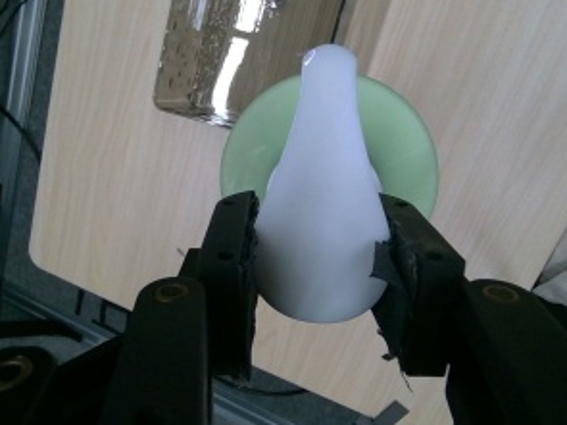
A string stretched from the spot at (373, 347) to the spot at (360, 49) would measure 33.7 cm.
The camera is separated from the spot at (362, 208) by 9.2 cm.
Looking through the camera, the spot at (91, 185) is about 53.2 cm away.
